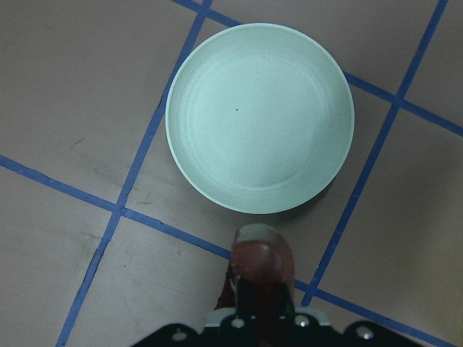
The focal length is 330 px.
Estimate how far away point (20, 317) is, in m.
0.379
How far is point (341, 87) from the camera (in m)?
0.360
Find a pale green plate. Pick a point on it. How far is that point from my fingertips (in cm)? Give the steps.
Where the fingertips would meet: at (259, 294), depth ≈ 16.0 cm
Pale green plate: at (259, 111), depth ≈ 37.2 cm
Ahead = object depth − fingertip depth = 37.2 − 16.0 = 21.2 cm
Right of the fingertips ≈ 1.6 cm
Down from the fingertips ≈ -12.7 cm
Straight-line distance = √(ahead² + right² + down²) = √(21.2² + 1.6² + (-12.7)²) = 24.8 cm
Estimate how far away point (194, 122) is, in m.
0.367
